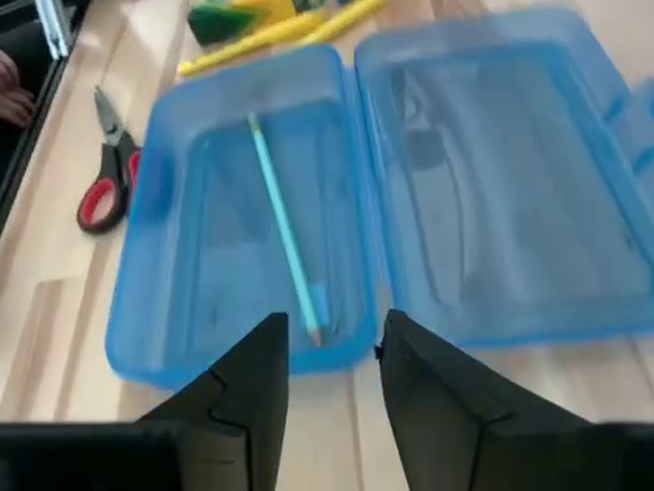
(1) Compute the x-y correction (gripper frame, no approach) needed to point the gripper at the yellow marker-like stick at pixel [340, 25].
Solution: 3.2 cm right and 10.1 cm up
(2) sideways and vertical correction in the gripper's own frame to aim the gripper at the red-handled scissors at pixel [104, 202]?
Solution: 14.4 cm left and 2.4 cm down
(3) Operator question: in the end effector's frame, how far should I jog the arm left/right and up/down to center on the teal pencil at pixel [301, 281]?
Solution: 0.3 cm left and 4.5 cm down
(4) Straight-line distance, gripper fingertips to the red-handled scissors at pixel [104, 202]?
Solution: 27.1 cm
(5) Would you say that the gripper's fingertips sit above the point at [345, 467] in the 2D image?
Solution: yes
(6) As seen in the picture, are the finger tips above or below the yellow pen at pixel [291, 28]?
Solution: below
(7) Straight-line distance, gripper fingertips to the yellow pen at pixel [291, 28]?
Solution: 33.7 cm
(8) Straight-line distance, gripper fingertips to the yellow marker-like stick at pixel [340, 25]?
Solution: 32.4 cm
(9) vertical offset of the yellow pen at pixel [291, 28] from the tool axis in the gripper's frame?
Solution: 10.0 cm up
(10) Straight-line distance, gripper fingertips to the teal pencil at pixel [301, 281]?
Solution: 14.2 cm
